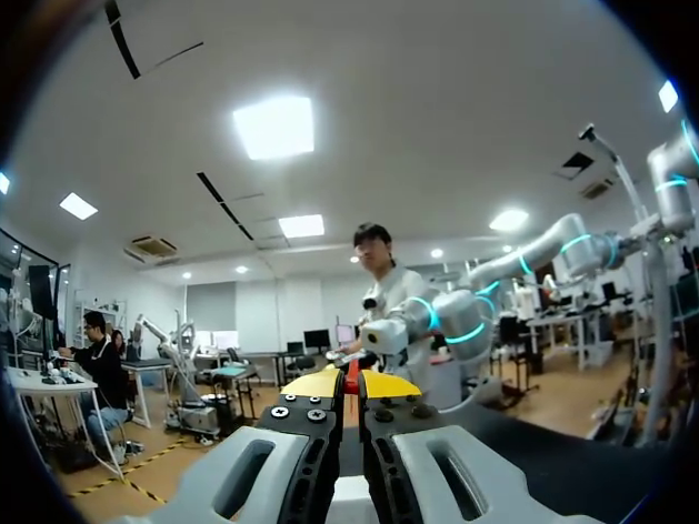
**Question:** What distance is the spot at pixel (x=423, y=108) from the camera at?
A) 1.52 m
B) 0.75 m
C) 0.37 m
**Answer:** A) 1.52 m

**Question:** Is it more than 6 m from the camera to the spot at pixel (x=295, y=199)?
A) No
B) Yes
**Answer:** A) No

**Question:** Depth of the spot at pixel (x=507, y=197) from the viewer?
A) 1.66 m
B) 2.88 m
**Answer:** B) 2.88 m

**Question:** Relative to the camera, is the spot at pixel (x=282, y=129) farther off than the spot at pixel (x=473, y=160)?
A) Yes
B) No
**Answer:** B) No

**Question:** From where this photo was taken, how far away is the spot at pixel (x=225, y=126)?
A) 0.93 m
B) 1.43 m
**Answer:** B) 1.43 m

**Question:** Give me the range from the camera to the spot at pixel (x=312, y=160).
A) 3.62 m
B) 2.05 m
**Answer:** B) 2.05 m

